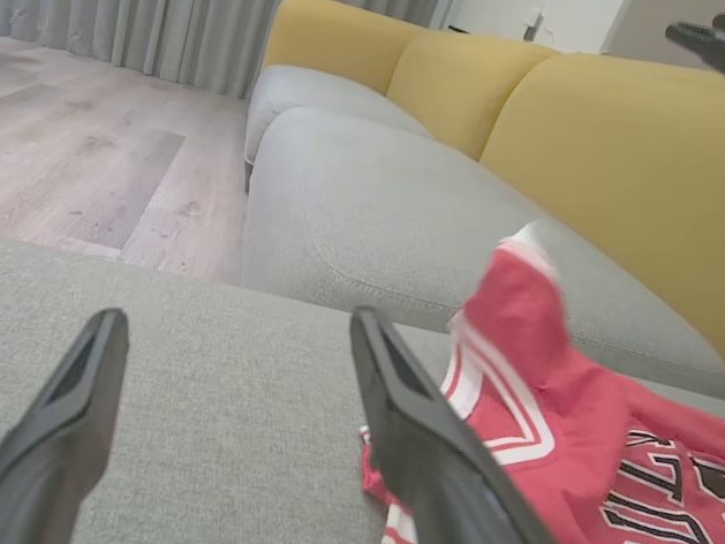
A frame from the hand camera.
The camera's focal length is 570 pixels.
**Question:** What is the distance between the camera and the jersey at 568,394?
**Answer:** approx. 14.2 in

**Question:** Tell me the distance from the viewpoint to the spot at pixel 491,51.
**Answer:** approx. 72.2 in

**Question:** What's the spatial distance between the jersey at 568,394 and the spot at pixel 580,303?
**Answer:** approx. 16.3 in

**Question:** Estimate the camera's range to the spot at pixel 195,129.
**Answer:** approx. 93.5 in

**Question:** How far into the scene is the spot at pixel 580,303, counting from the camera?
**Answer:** approx. 29.5 in

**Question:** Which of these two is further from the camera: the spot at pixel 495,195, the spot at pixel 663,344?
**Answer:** the spot at pixel 495,195

